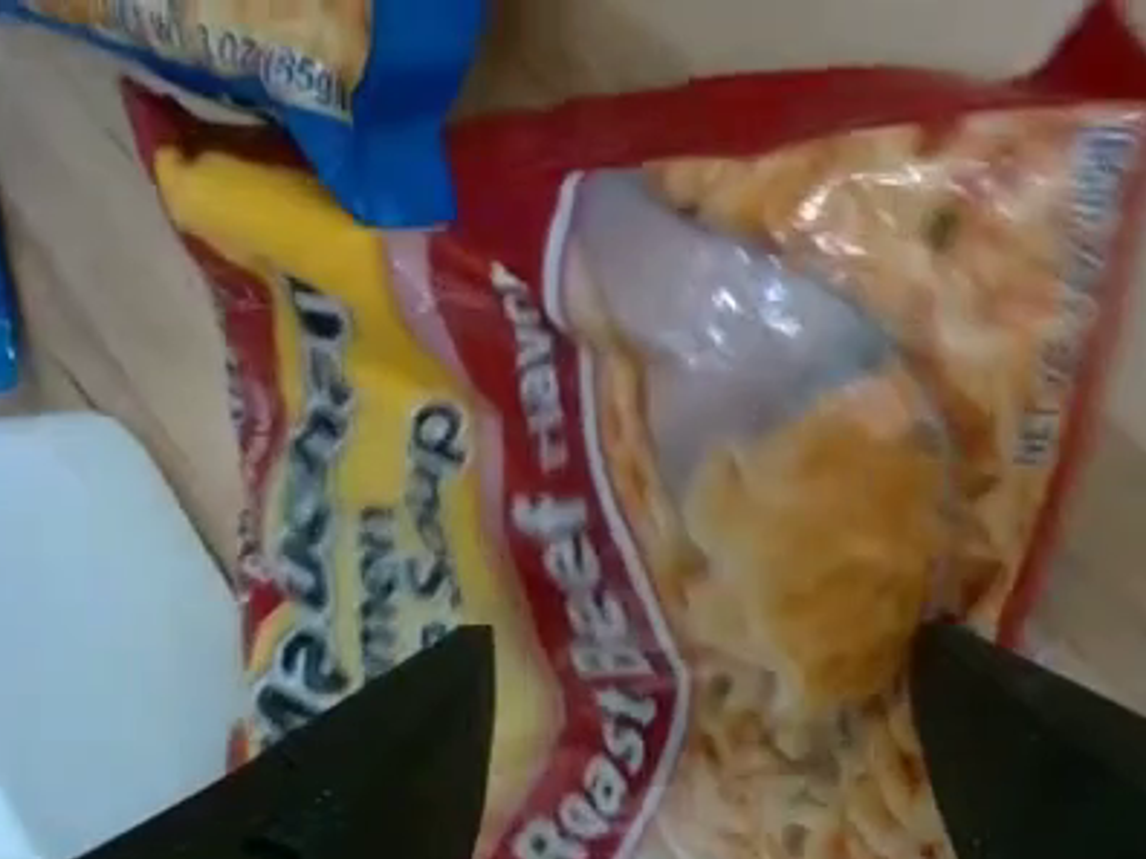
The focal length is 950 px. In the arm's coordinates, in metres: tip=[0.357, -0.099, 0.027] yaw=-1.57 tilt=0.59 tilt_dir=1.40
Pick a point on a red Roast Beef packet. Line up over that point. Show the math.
Red Roast Beef packet: at (730, 522)
Going straight down, the gripper lands at: (729, 675)
Error right in the picture ≈ 0.001 m
Error up in the picture ≈ 0.019 m
Picture right, in the arm's axes = (cos(yaw), sin(yaw)) = (cos(-1.57), sin(-1.57)) = (0.001, -1.000)
Picture up, in the arm's axes = (-sin(yaw), cos(yaw)) = (1.000, 0.001)
Move = error right · picture right + error up · picture up = 0.001 · (0.001, -1.000) + 0.019 · (1.000, 0.001) = (0.019, -0.001) m
Goal = tip + move = (0.357, -0.099) + (0.019, -0.001) = (0.376, -0.100) m
Length of the move = √(0.019² + (-0.001)²) = 0.019 m
Lined up before moving (within 0.02 m)? 0.019 < 0.02, so yes
